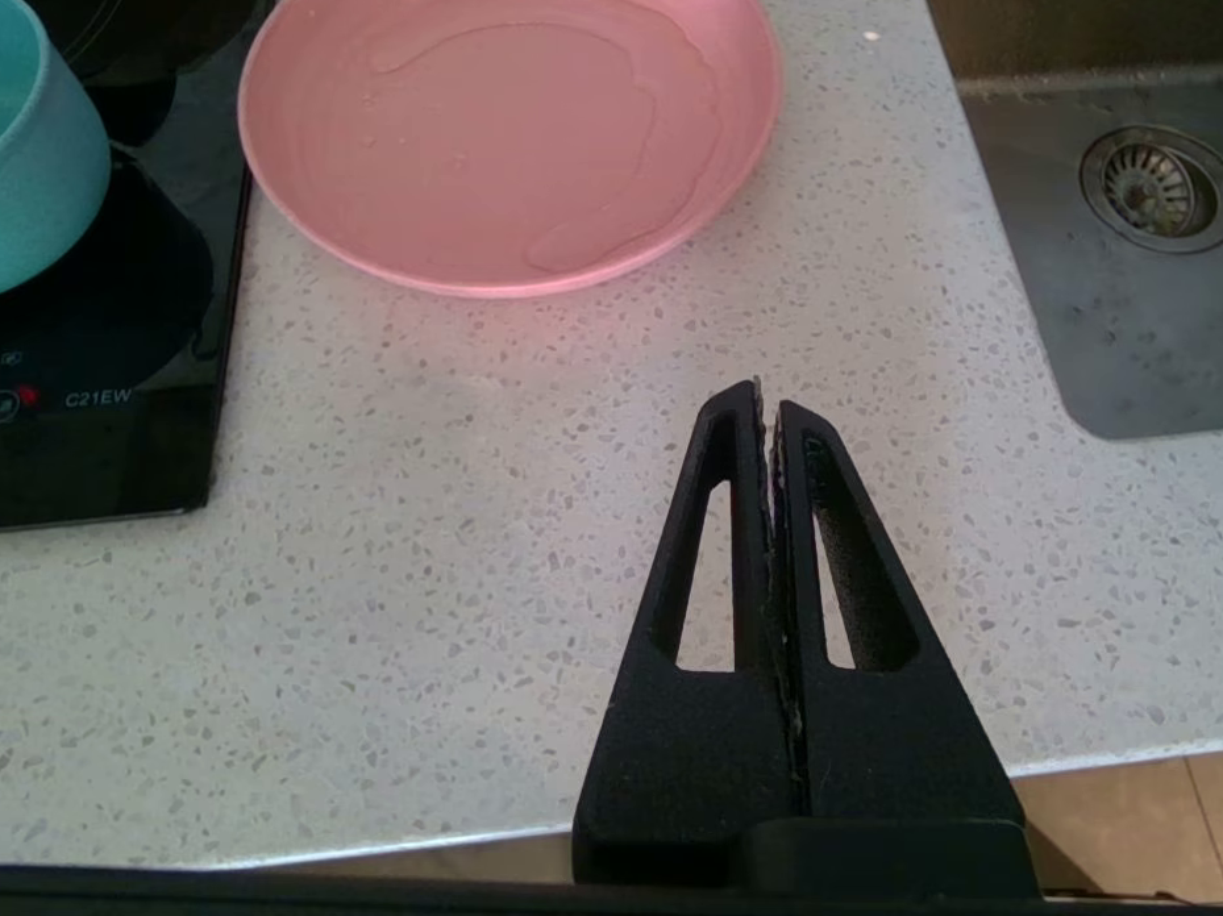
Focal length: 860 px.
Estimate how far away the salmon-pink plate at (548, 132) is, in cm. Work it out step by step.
Actual size ≈ 19.5 cm
Opposite edges: (241, 132), (769, 132)
Size in pixels = 769 - 241 = 528 px
Distance = focal length × actual size / size in pixels = 860 × 19.5 / 528 = 31.8 cm
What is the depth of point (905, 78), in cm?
37.3
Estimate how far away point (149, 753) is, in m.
0.25
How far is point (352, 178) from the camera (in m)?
0.33
